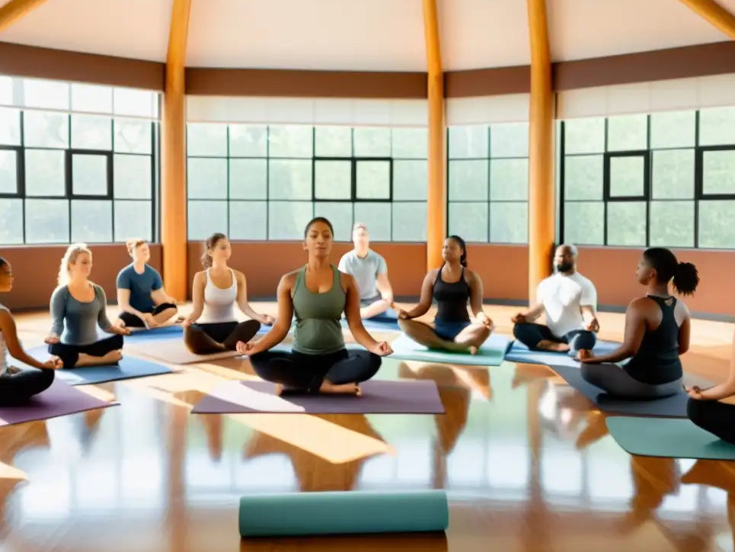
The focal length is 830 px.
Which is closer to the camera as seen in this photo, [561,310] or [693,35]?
[561,310]

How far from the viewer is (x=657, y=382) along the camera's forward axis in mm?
4745

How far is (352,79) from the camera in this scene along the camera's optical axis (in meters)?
9.89

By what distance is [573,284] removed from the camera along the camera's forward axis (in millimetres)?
6289

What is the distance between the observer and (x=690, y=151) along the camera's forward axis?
8775 mm

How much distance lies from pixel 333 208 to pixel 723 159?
456 cm

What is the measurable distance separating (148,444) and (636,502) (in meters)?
2.19

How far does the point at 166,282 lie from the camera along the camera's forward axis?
9.79 meters

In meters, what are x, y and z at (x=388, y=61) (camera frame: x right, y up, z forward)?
(0.25, 2.53, 9.81)

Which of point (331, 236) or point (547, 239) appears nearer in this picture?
point (331, 236)

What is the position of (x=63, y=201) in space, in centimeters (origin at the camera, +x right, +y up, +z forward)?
(-340, 83, 929)

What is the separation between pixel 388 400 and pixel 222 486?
1617mm

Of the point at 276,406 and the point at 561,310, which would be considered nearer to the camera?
the point at 276,406

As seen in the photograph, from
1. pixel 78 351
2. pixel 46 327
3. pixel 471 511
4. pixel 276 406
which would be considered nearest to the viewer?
pixel 471 511

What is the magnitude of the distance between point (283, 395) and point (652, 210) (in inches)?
230

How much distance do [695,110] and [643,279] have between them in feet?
14.6

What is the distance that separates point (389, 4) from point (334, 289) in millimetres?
5376

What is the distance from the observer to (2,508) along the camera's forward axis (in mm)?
3046

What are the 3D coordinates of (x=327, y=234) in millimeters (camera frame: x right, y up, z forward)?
(-234, 241, 4819)

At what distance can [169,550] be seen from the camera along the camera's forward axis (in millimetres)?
2682

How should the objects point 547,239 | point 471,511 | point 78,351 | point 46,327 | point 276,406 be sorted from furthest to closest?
point 547,239
point 46,327
point 78,351
point 276,406
point 471,511

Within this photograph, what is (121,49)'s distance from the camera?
30.0ft

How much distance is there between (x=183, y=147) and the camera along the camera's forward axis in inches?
382
